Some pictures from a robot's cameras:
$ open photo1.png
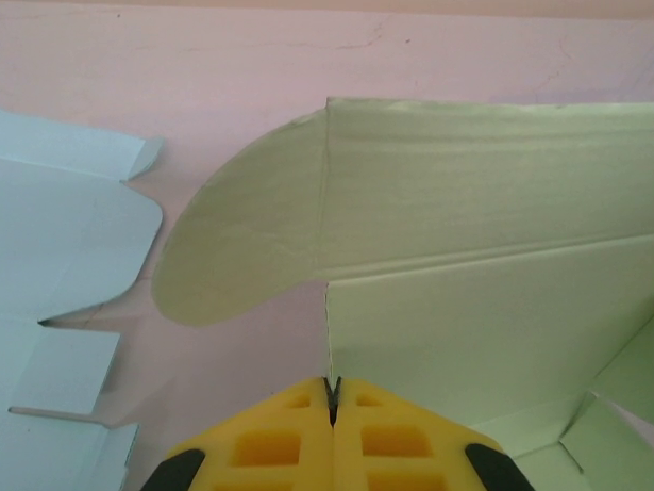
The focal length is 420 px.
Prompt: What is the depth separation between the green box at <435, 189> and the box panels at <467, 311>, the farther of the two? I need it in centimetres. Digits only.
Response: 3.3

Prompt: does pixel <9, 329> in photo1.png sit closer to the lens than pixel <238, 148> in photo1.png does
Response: yes

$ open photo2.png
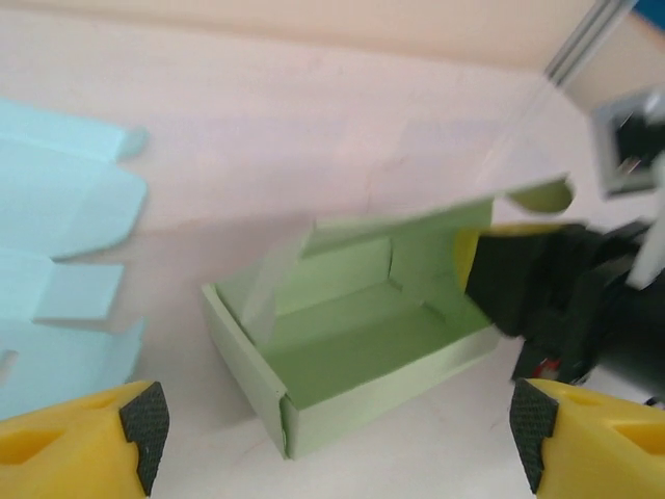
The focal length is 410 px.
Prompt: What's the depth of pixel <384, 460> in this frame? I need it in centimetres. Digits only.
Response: 24.5

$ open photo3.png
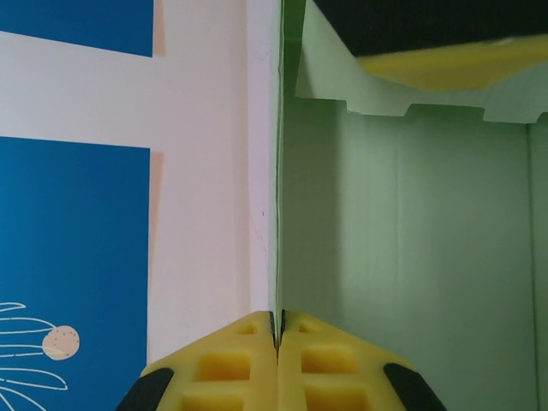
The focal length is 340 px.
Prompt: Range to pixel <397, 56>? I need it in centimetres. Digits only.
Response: 6.6

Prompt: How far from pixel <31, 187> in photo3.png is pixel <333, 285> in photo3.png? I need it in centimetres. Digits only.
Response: 40.1

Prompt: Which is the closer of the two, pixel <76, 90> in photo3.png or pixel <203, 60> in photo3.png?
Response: pixel <76, 90> in photo3.png

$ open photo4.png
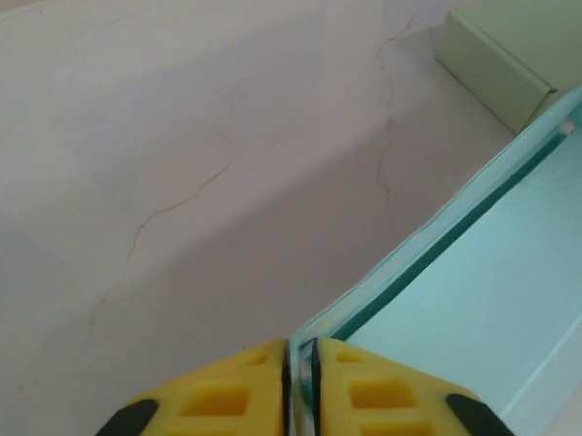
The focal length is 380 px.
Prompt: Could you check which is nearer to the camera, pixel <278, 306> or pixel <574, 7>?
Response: pixel <278, 306>

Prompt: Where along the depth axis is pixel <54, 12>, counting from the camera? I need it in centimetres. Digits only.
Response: 35.6

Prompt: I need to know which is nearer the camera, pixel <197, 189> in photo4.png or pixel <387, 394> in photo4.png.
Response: pixel <387, 394> in photo4.png

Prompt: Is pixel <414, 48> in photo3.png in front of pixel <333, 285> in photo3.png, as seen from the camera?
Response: yes

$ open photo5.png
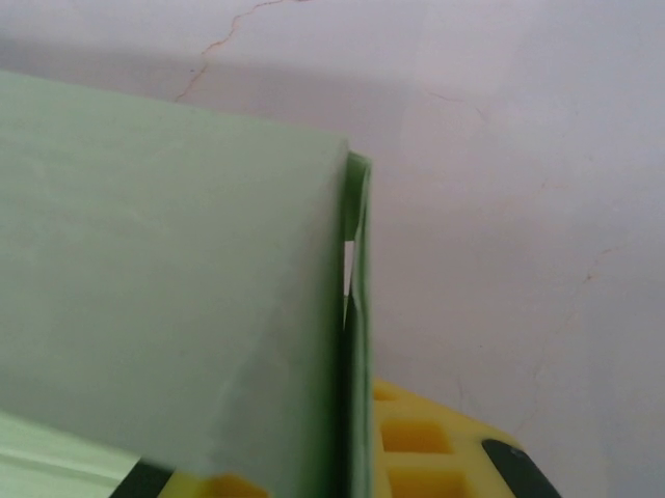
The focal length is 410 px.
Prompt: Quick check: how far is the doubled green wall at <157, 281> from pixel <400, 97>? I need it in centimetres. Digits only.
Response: 11.4

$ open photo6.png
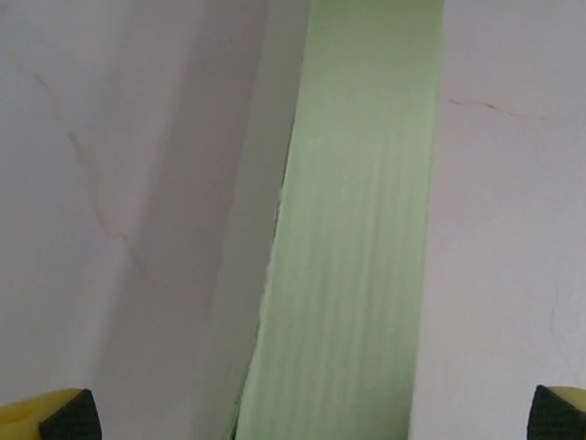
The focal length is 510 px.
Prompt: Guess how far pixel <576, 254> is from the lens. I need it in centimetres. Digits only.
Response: 21.5

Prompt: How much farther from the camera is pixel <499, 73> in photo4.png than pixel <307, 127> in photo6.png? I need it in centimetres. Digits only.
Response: 13.0

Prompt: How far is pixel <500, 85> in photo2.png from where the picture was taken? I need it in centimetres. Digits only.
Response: 63.9

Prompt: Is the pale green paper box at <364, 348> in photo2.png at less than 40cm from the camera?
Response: yes

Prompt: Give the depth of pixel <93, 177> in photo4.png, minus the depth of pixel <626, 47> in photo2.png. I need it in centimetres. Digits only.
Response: -41.4

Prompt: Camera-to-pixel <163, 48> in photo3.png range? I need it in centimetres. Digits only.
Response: 45.4

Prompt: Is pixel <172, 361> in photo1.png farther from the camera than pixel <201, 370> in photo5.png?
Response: yes

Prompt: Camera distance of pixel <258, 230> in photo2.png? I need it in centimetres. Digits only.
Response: 32.3

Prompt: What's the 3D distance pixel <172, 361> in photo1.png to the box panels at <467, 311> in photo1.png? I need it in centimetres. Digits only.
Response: 15.1

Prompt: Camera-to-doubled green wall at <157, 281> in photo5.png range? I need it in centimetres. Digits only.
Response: 13.3

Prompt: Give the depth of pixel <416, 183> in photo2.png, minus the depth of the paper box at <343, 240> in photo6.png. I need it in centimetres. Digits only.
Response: 29.9

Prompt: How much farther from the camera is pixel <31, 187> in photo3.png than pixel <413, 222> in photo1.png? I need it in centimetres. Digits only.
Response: 28.4

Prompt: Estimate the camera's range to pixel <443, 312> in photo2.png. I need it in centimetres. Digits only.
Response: 28.5

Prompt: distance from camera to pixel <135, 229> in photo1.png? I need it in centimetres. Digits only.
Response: 24.6

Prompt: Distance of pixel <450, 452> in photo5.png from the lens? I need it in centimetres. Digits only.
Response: 6.0

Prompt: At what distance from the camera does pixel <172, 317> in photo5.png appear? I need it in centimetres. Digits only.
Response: 12.9

